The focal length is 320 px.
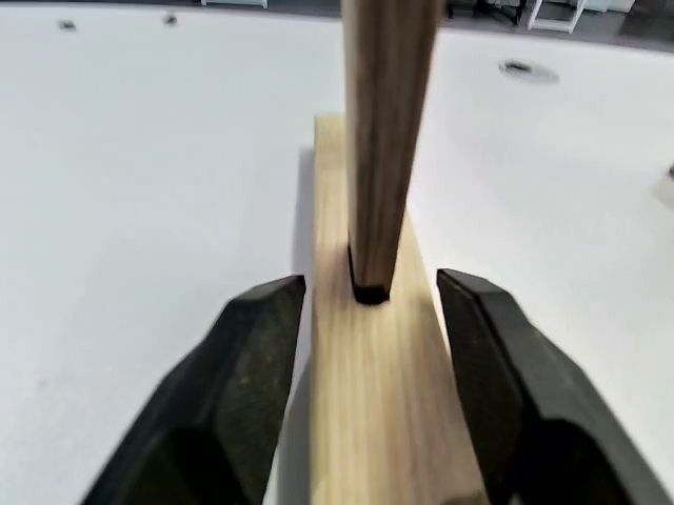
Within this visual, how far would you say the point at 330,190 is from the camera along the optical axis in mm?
138

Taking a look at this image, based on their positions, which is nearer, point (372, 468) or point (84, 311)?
point (372, 468)

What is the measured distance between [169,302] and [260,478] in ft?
0.306

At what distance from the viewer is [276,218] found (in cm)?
17.3

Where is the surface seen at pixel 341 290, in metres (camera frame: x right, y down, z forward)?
(-0.003, 0.007, 0.102)

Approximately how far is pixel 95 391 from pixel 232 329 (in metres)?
0.085

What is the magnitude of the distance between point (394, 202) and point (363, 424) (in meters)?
0.054

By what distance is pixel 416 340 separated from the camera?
0.300ft

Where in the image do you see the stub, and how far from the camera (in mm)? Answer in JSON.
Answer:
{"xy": [385, 137], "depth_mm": 58}

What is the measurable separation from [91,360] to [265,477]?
0.295 ft

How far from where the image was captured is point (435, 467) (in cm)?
7.3

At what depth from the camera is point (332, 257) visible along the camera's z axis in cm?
11.3

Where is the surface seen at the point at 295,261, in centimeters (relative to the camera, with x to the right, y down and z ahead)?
(-2.7, -0.4, 15.4)

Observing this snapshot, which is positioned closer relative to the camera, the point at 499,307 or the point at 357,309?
the point at 499,307

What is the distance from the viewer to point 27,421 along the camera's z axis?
0.102 metres

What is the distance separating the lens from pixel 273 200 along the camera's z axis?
18.1 centimetres

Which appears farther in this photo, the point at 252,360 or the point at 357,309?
the point at 357,309

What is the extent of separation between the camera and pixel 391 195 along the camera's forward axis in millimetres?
67
